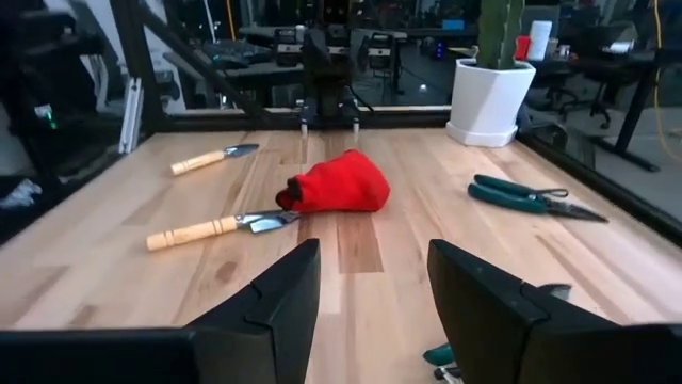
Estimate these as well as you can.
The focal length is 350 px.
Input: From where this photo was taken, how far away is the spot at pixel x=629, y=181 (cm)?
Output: The spot at pixel x=629, y=181 sits about 238 cm away.
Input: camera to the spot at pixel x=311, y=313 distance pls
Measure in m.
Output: Roughly 0.09 m.
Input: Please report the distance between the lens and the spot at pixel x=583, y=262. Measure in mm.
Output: Roughly 346 mm from the viewpoint.
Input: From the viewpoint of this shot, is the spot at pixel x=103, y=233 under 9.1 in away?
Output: No
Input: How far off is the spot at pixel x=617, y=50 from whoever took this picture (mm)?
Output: 2433 mm.
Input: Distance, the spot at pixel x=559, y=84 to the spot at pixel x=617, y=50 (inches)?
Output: Just about 48 in.
